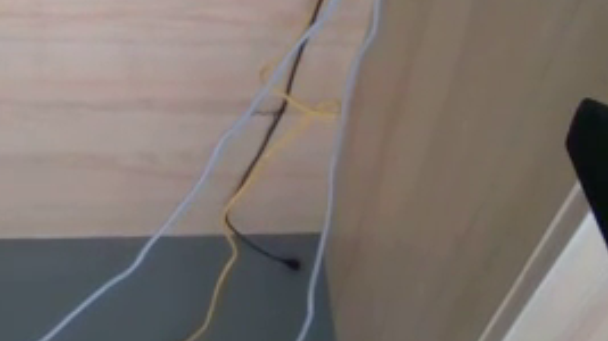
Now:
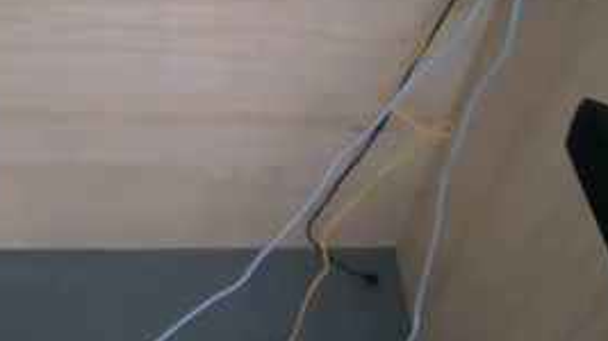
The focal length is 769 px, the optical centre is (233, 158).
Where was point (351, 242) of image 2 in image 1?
[275, 228]
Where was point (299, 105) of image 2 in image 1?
[196, 90]
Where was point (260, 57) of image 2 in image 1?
[148, 42]
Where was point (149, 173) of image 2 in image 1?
[59, 161]
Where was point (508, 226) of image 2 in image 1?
[388, 205]
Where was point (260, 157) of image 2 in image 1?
[167, 144]
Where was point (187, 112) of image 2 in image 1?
[86, 99]
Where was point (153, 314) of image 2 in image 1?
[73, 302]
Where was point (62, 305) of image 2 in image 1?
out of view
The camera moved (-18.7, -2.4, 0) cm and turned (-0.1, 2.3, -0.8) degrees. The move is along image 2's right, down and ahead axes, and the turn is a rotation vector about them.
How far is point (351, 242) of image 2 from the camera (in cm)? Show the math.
Match in image 1: (275, 228)
Lens distortion: small
With the camera's turn undone = (275, 228) rotated by (0.1, -2.3, 0.8) degrees = (243, 227)
Parallax in x = 243 - 351 = -108 px
Pixels from centre = 243 - 233 = 10 px
Depth = (focal length * move right - pixels from centre * move ahead) / parallax = (769 * (-18.7) - 10 * 0) / (-108) = (-14380.3 - 0) / (-108) = -14380.3 / (-108) = 133.2 cm
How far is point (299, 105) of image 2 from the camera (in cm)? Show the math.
Match in image 1: (196, 90)
Lens distortion: small
With the camera's turn undone = (196, 90) rotated by (0.1, -2.3, 0.8) degrees = (166, 88)
Parallax in x = 166 - 299 = -133 px
Pixels from centre = 166 - 233 = -67 px
Depth = (focal length * move right - pixels from centre * move ahead) / parallax = (769 * (-18.7) - (-67) * 0) / (-133) = (-14380.3 - 0) / (-133) = -14380.3 / (-133) = 108.1 cm
